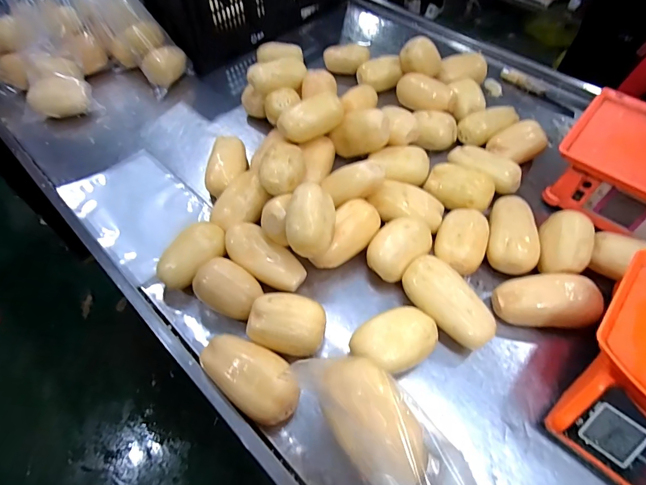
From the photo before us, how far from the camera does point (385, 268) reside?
61.6 centimetres

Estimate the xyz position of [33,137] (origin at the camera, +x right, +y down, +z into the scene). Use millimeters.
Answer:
(-663, -240, 845)

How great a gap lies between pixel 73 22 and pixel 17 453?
1318 mm

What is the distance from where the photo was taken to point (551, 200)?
73.7 cm

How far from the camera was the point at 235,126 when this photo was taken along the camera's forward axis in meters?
0.883

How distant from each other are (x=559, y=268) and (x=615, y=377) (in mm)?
182

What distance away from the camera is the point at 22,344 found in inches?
54.90

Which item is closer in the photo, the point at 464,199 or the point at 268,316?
the point at 268,316

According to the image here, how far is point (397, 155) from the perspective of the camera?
2.383ft

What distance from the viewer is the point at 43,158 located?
81.6 centimetres

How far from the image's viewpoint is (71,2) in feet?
2.875

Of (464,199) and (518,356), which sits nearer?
(518,356)

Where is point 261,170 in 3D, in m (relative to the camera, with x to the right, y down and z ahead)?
(-0.109, -0.127, 0.661)

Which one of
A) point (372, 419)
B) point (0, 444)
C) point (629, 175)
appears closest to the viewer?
point (372, 419)

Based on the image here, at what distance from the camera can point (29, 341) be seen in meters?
1.406

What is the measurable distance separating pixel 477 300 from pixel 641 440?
0.248m

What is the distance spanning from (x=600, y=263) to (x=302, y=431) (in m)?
0.551

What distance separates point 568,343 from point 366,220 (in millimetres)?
382

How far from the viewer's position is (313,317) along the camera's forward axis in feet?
1.848

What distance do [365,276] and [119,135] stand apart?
0.653m

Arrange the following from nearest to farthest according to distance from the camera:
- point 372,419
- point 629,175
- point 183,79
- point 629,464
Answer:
point 372,419 < point 629,464 < point 629,175 < point 183,79

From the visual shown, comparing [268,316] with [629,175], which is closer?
[268,316]

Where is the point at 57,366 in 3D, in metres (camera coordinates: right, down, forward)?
(-0.987, 0.462, 1.375)
